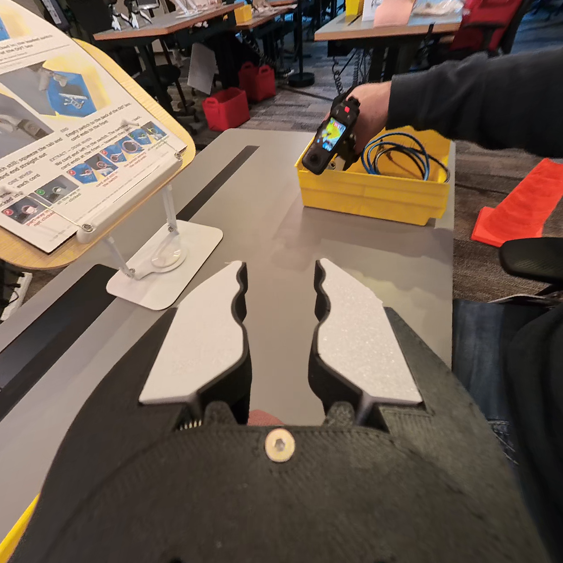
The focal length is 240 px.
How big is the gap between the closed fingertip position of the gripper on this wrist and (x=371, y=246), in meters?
0.377

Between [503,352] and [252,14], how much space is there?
12.729ft

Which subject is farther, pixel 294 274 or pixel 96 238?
pixel 294 274

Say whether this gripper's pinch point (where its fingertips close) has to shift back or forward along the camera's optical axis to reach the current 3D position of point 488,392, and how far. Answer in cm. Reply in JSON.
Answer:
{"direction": "forward", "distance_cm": 16.6}

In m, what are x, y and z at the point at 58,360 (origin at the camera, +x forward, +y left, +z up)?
(0.394, 0.372, -0.132)

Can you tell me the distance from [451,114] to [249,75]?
3.459m

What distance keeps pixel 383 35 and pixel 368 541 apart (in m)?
1.927

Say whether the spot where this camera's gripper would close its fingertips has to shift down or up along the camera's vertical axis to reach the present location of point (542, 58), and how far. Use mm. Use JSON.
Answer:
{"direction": "up", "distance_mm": 281}

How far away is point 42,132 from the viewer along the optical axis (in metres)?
0.314

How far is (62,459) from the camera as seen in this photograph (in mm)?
51

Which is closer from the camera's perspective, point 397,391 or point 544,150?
point 397,391

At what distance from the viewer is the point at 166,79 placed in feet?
7.297

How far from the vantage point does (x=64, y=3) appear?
80.48 inches

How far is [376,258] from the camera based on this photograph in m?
0.448

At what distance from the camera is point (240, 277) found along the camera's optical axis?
11.2 centimetres

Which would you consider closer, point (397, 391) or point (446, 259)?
point (397, 391)

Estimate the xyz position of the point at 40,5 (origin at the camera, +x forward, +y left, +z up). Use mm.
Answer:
(2529, 2579, 2959)

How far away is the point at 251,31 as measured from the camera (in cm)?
263.9

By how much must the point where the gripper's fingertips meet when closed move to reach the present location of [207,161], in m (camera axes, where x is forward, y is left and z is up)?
(0.616, 0.238, 0.376)

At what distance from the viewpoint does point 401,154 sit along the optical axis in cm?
56.4

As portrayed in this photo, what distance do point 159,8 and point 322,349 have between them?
14.545 ft

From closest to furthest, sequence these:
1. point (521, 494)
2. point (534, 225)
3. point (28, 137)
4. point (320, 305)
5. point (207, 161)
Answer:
point (320, 305)
point (521, 494)
point (28, 137)
point (207, 161)
point (534, 225)

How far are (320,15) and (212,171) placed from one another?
6.436 m

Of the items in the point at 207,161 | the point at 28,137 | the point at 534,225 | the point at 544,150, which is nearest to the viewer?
the point at 28,137

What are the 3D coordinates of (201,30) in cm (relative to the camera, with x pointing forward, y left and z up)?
(198.4, 66.9, 210.5)

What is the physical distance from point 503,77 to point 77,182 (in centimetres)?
60.8

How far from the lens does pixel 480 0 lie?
1.567 m
